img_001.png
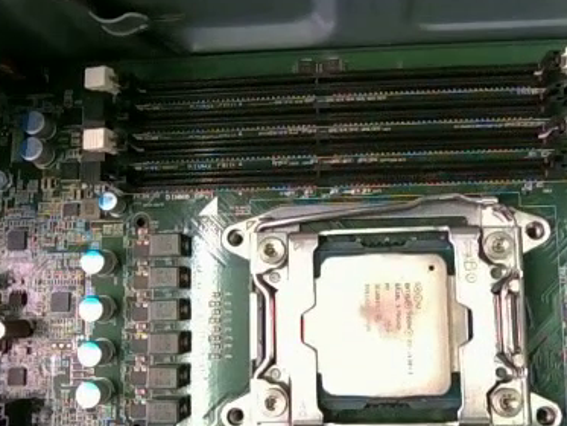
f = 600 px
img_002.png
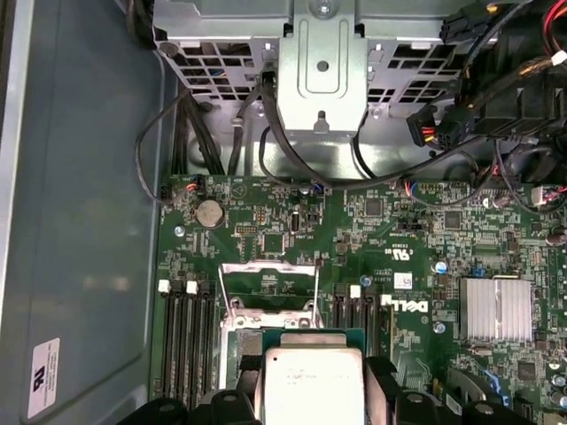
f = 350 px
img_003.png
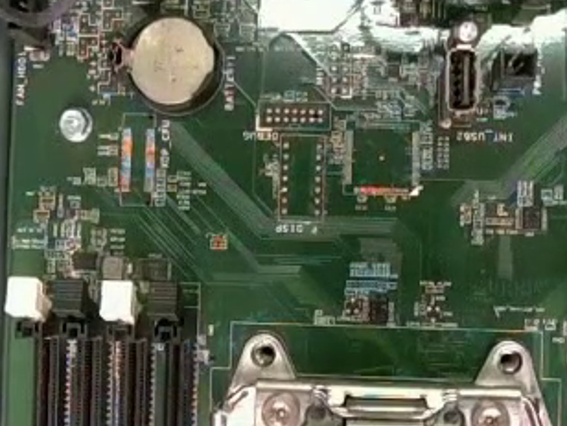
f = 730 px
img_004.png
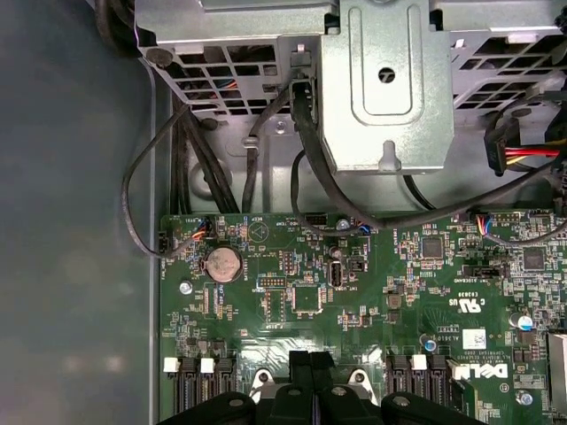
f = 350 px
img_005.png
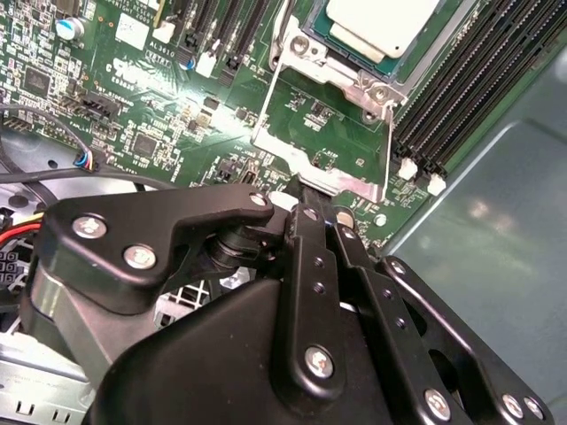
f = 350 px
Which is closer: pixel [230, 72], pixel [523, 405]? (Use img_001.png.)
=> Pixel [523, 405]
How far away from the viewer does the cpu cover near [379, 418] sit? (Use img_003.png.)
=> 15.8 cm
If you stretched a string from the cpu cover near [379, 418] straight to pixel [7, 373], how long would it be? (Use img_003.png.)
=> 8.7 cm
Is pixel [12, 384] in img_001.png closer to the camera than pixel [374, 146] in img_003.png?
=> No
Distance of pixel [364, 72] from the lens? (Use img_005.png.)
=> 17.1 cm
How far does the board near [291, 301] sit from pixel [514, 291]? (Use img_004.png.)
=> 13.0 cm
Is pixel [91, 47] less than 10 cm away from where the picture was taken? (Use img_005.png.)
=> No
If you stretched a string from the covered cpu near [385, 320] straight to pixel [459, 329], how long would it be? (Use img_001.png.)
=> 2.2 cm
